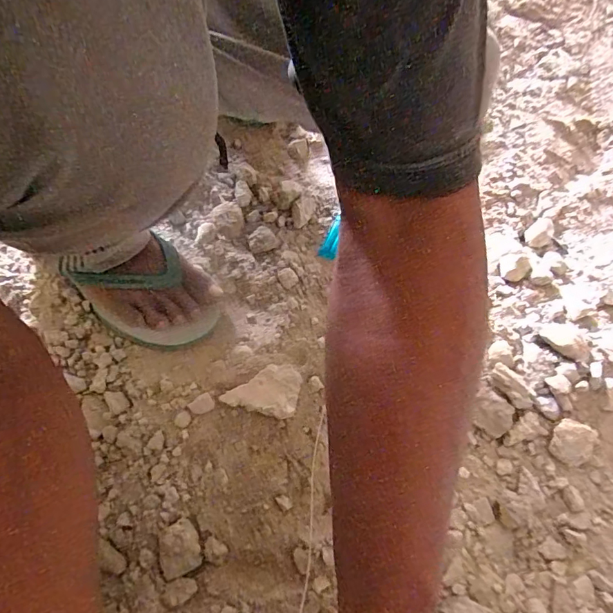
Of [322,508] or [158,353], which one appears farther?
[158,353]

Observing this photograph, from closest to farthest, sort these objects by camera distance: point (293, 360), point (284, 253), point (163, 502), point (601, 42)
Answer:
1. point (163, 502)
2. point (293, 360)
3. point (284, 253)
4. point (601, 42)

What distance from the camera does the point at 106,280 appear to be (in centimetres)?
51.4

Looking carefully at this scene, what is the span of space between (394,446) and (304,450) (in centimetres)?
26.4

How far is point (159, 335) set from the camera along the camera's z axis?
0.511 metres

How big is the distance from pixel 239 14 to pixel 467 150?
13.9cm

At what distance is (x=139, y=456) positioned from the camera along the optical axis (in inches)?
18.03

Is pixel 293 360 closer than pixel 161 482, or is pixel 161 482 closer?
pixel 161 482

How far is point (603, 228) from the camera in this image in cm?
61.6

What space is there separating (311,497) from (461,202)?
0.337 meters

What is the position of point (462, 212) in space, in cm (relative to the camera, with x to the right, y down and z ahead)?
(7.5, -4.6, 22.3)

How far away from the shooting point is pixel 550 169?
2.170ft

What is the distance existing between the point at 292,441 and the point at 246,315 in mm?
158

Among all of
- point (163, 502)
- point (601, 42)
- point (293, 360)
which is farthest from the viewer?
point (601, 42)

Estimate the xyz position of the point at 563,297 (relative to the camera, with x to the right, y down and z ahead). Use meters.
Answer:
(0.299, -0.010, 0.537)

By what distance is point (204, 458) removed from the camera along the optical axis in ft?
1.491

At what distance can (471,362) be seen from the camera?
21.8cm

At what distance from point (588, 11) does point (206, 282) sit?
85.4 centimetres

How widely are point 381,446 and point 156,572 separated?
31.2cm

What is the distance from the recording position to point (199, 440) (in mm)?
460

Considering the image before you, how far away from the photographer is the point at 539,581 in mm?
415

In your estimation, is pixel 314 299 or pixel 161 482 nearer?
pixel 161 482

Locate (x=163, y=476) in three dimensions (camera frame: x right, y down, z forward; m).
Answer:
(-0.139, 0.165, 0.450)
